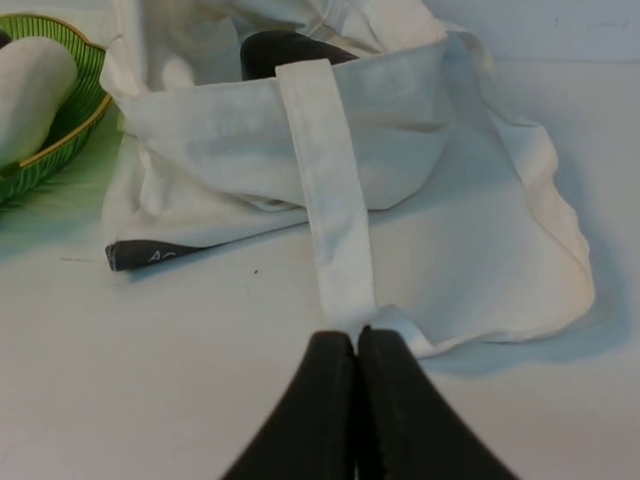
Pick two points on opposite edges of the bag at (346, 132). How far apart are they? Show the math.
Physical span ≈ 24.4 cm
Edges: (104, 64), (557, 192)
Span in the image = √((557 − 104)² + (192 − 64)²) = 471 px
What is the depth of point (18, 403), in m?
0.296
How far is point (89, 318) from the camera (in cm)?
33.2
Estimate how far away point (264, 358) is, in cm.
31.7
